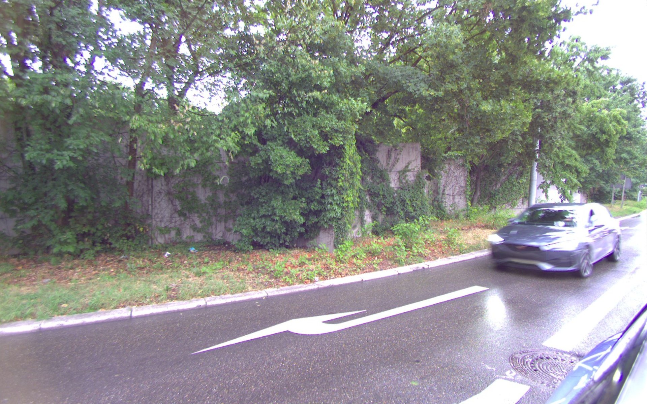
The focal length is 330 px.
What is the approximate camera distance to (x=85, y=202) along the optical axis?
6.83 meters

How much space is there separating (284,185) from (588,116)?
26.7m

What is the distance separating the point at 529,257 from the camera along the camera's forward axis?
6752 mm

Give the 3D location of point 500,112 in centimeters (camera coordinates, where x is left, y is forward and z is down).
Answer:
(-519, 958, -235)

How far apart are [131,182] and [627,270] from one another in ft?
36.5

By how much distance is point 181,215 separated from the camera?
361 inches

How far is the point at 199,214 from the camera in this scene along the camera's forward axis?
373 inches

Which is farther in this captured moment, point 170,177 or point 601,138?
point 601,138

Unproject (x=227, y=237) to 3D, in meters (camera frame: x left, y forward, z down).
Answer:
(2.69, 9.86, 1.13)

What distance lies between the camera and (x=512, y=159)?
54.5 feet

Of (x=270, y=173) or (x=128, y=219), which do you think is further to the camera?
(x=128, y=219)

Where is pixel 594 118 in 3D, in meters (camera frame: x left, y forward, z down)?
(-20.16, 24.51, -5.64)

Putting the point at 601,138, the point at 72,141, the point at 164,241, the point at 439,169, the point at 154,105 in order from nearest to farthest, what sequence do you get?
the point at 72,141, the point at 154,105, the point at 164,241, the point at 439,169, the point at 601,138

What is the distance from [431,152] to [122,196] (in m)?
11.9

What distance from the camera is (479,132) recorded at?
10069 millimetres

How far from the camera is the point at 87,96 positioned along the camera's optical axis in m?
4.93

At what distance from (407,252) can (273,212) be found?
10.5 feet

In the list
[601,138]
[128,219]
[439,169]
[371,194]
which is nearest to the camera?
[128,219]

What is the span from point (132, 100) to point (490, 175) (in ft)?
61.9

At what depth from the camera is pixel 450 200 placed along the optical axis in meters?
15.6

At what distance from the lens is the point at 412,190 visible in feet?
38.3

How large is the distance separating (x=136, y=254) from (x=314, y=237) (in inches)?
165
